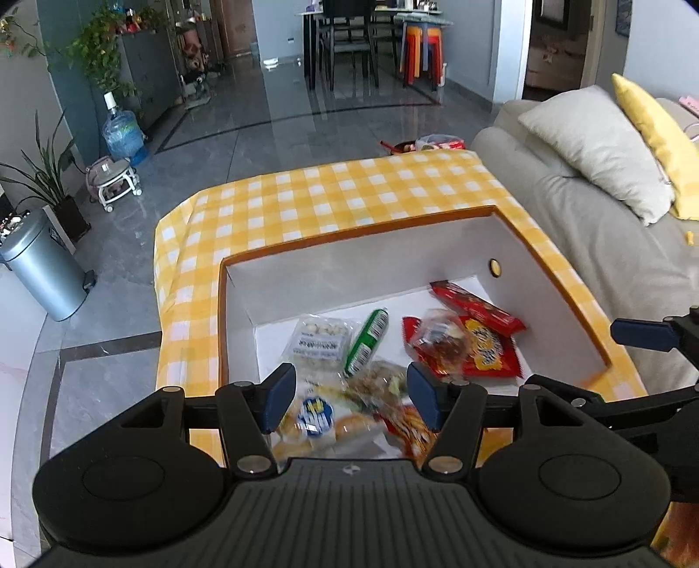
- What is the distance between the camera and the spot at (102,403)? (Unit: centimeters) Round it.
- Approx. 71 centimeters
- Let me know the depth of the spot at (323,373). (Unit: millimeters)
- Approx. 286 millimeters
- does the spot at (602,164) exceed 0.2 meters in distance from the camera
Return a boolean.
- True
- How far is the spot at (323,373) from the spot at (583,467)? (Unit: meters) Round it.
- Approx. 0.25 meters
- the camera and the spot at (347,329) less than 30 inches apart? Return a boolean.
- True
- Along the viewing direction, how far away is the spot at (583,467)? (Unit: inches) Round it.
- Approx. 2 inches
